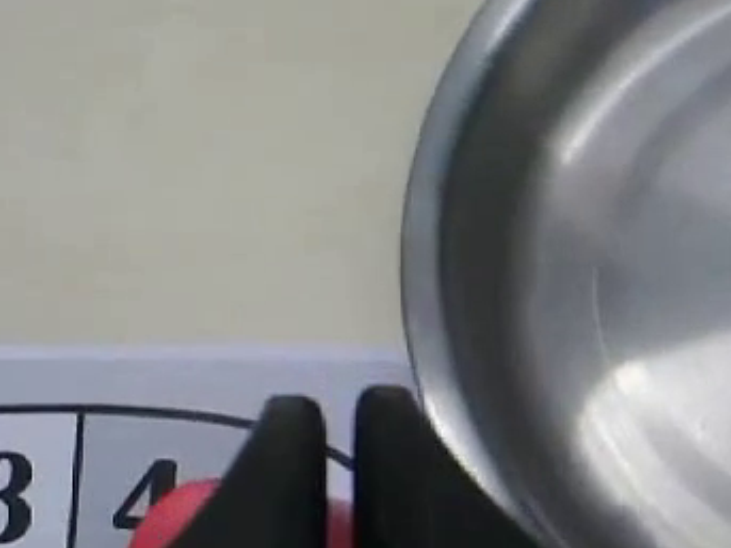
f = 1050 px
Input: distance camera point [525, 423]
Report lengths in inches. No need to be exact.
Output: 9
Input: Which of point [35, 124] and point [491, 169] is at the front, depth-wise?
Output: point [491, 169]
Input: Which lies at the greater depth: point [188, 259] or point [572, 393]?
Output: point [188, 259]
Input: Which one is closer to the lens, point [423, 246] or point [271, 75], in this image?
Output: point [423, 246]
